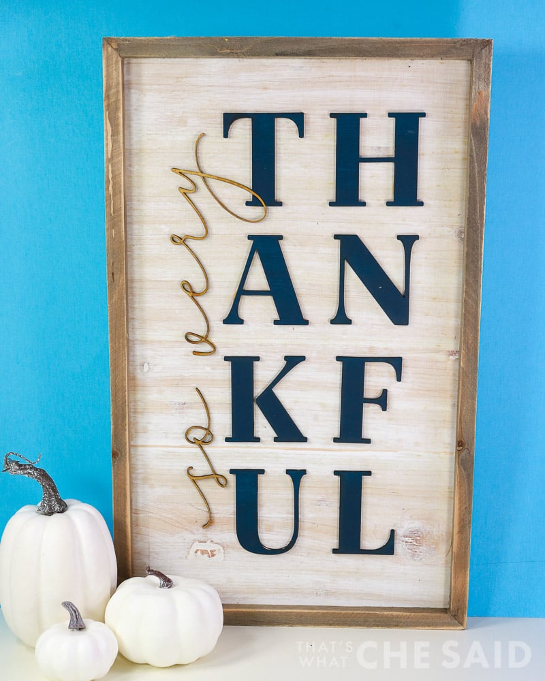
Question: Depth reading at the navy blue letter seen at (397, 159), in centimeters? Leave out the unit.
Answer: 89.2

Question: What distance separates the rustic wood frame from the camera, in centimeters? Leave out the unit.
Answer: 89.9

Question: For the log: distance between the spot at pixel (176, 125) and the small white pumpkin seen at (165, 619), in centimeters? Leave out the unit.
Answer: 45.7

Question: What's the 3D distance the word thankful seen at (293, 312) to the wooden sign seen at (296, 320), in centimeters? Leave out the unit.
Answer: 0.8

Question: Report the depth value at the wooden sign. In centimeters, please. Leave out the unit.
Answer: 91.4

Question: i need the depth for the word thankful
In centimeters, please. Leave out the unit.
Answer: 91.3

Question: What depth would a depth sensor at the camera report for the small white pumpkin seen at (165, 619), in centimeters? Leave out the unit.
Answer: 85.7

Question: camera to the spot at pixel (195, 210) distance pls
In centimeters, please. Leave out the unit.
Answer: 90.5

